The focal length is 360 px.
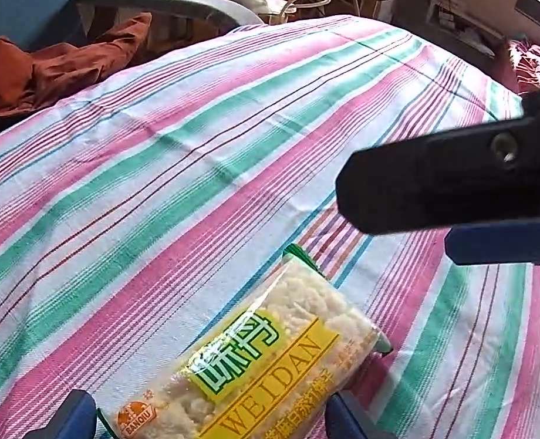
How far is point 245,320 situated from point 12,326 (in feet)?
0.32

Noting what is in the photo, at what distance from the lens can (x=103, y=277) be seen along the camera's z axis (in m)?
0.14

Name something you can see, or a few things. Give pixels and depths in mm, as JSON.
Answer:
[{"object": "striped cloth", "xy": [100, 213], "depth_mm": 165}, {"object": "snack bag", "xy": [250, 395], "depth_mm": 101}]

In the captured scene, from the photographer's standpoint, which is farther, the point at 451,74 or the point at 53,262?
the point at 451,74

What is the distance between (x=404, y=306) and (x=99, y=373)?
0.14 m

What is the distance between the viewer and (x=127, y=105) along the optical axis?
0.772 feet

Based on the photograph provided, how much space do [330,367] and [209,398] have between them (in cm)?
4.2

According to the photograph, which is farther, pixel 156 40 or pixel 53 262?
pixel 156 40

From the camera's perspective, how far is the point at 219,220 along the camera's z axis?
175 millimetres

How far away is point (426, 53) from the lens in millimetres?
475

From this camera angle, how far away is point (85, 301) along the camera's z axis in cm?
13.2

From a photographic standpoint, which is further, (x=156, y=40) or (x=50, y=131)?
(x=156, y=40)

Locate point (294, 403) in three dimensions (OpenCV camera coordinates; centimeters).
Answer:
(0.9, 5.7, 10.2)

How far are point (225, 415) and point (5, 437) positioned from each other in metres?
0.08

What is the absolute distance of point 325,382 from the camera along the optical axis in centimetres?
10.9

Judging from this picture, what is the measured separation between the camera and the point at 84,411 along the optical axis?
0.09m

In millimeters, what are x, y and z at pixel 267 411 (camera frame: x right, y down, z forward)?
(1, 58, 99)

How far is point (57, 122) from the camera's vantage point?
21.6cm
